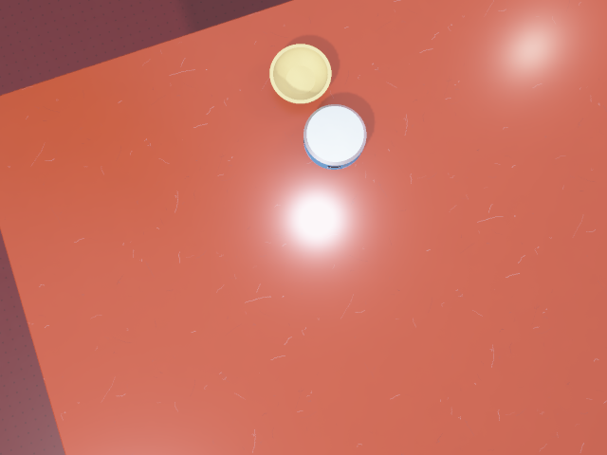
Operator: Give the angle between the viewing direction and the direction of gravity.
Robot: 6 degrees.
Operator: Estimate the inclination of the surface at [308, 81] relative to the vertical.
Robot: 89 degrees.
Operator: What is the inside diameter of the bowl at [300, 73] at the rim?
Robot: 0.075 m.
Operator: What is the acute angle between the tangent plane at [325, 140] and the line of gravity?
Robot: 90 degrees.
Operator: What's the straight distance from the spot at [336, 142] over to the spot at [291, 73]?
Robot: 0.128 m.
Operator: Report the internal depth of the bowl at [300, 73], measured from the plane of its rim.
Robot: 0.023 m.
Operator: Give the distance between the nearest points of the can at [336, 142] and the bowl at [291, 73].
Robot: 0.014 m.
